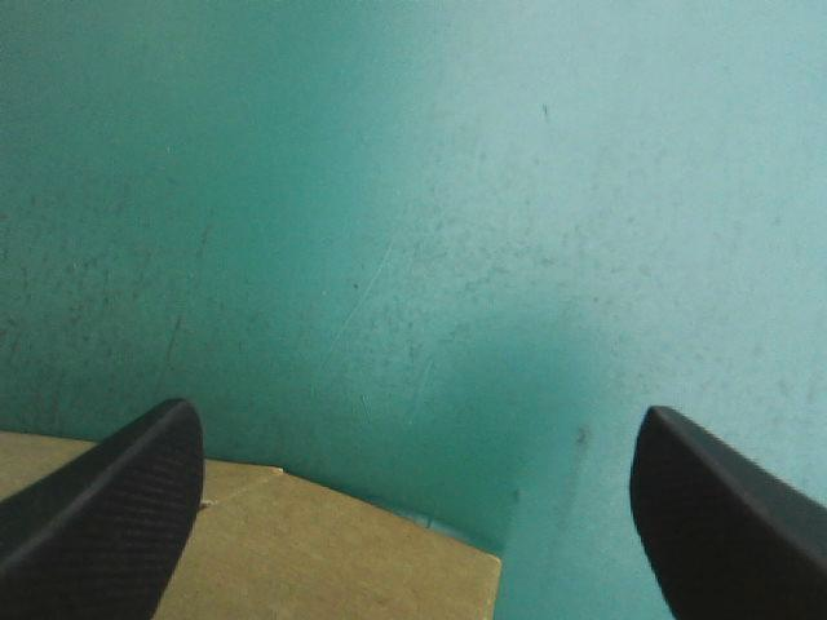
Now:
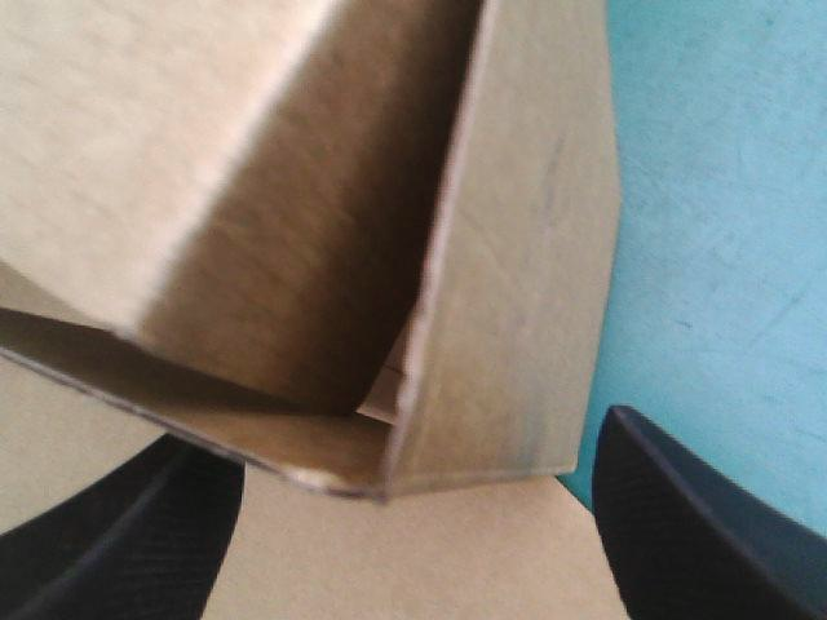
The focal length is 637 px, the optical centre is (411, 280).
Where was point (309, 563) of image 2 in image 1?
out of view
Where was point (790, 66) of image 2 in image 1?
[374, 319]
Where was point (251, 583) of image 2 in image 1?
out of view
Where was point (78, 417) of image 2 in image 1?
out of view
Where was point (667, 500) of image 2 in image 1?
on the gripper
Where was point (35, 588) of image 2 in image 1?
on the gripper
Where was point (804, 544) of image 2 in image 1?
on the gripper
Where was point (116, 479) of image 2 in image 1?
on the gripper
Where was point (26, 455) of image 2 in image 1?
out of view
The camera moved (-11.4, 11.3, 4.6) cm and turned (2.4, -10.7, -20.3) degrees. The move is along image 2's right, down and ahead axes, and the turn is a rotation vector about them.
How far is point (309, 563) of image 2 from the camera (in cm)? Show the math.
Same point in image 1: out of view, so can't triangulate
Depth by eye ≈ 26.4 cm
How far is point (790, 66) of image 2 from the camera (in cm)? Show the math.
Same point in image 1: (374, 319)
Lens distortion: small
Without the rotation = (374, 319) rotated by (-2.4, 10.7, 20.3) degrees = (475, 351)
Disparity in x = 475 - 790 = -315 px
Pixels from centre = 475 - 411 = 64 px
Depth = (focal length × move right - pixels from centre × move ahead) / disparity = (637 × (-11.4) - 64 × 4.6) / (-315) = (-7261.8 - 294.4) / (-315) = -7556.2 / (-315) = 24.0 cm
